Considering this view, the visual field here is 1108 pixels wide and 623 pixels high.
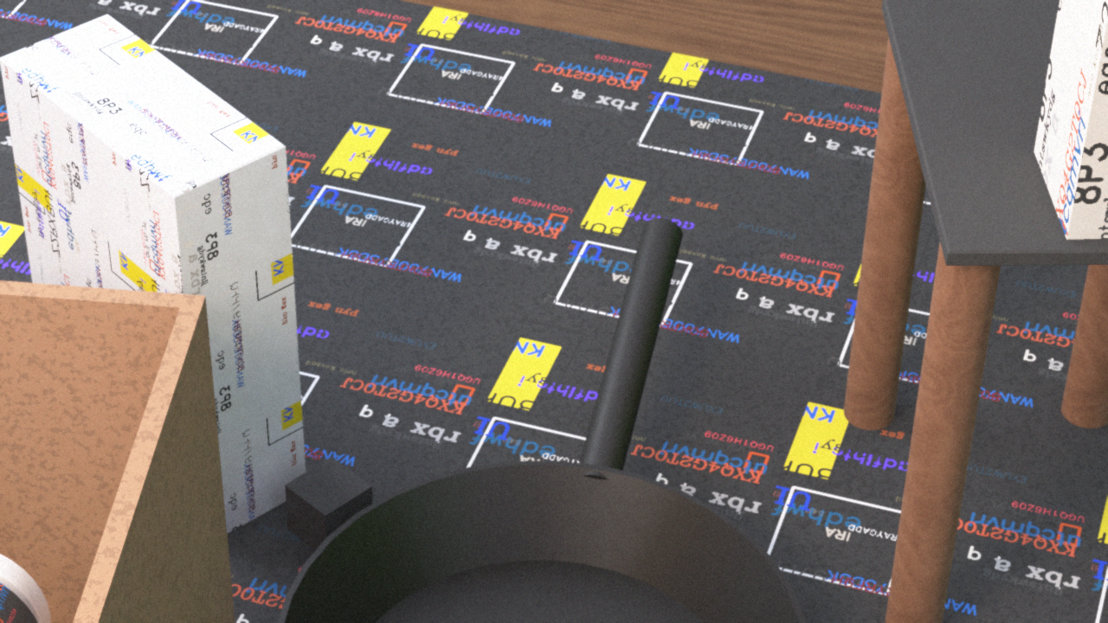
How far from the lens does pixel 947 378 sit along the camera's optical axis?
1071 mm

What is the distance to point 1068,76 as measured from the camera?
1.014m

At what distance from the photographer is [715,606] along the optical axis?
3.868 ft

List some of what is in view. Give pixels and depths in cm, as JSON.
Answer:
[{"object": "block", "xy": [325, 500], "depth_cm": 120.6}]

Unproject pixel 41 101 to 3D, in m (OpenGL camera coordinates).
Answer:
(-0.238, 0.097, -1.157)

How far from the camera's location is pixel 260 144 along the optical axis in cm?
112.1

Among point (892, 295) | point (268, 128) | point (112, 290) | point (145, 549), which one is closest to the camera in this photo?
point (145, 549)

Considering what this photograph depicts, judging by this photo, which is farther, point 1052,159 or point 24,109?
point 24,109

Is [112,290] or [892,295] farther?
[892,295]

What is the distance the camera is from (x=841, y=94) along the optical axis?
5.055 feet

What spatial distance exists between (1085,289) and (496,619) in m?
0.344

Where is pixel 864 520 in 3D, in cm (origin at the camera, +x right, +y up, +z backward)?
(15.5, -10.4, -124.6)

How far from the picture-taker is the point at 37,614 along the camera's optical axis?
95.0 cm

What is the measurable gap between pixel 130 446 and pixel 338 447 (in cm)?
22.2

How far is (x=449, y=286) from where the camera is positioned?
1386 mm

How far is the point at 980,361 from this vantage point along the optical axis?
1068 millimetres

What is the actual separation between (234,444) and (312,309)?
18.2cm

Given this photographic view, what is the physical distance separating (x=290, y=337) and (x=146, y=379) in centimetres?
15.1
